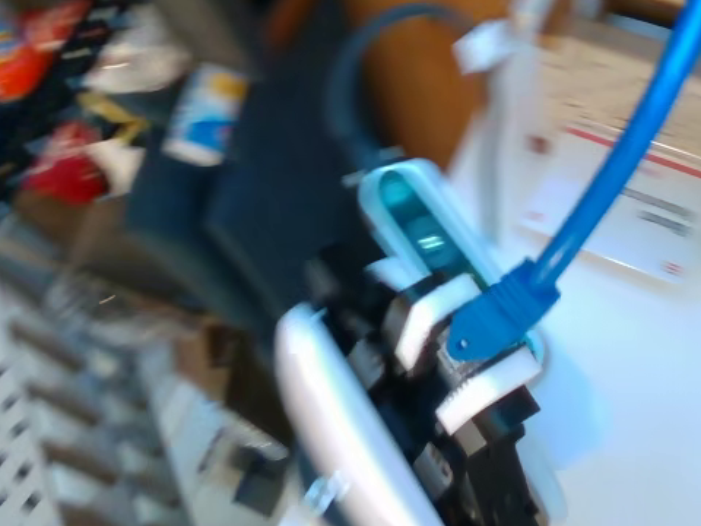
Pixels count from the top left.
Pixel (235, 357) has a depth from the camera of 3965 mm.
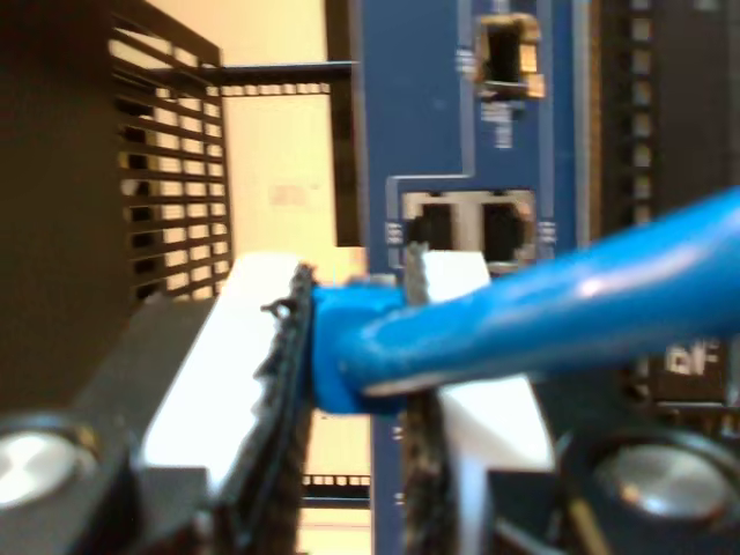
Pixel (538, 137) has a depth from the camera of 143 mm.
